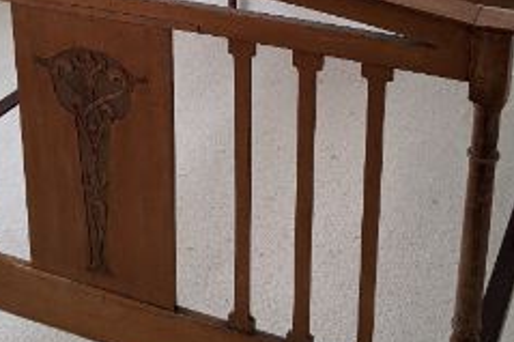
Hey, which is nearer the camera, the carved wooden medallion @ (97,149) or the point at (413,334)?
The carved wooden medallion @ (97,149), I think.

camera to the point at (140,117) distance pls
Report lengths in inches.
The depth is 100.6 inches.

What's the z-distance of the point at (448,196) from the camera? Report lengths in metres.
Roughly 3.814 metres.

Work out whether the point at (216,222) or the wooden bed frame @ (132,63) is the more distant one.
The point at (216,222) is the farther one.

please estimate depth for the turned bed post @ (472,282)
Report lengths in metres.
Somewhere near 2.423 metres.

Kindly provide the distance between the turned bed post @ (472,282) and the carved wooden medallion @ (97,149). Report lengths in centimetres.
Estimated: 70.3 centimetres.

